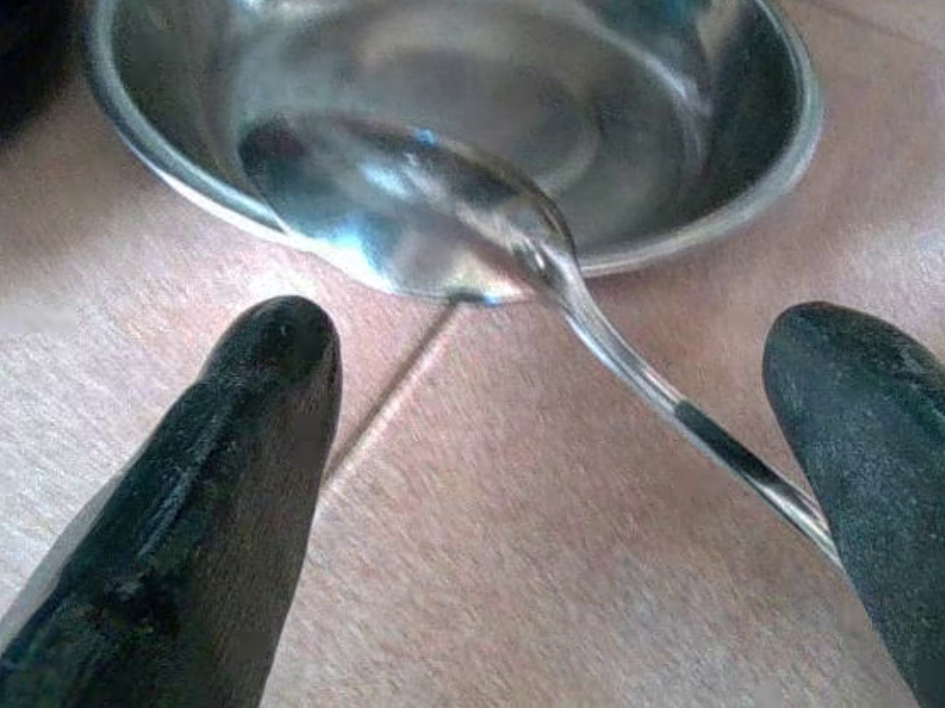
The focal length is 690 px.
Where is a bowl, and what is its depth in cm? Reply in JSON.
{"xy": [572, 38], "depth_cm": 20.8}
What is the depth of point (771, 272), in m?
0.174
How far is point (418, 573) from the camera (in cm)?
11.9
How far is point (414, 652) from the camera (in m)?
0.112
